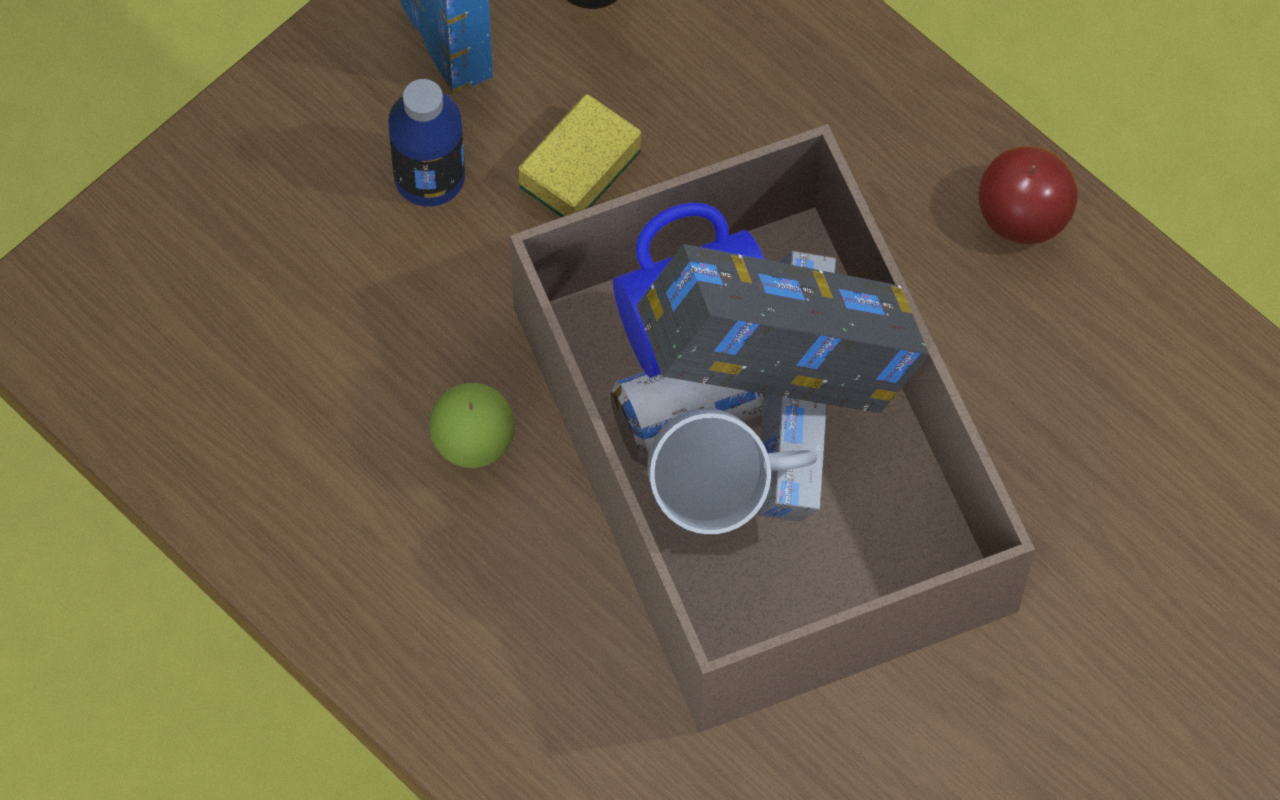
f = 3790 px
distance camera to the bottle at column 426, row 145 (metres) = 2.9
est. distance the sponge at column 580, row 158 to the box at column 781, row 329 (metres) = 0.3
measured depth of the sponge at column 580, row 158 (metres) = 3.0
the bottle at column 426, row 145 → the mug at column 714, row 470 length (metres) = 0.3
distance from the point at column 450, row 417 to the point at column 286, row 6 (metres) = 1.1
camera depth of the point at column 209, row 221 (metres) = 3.0
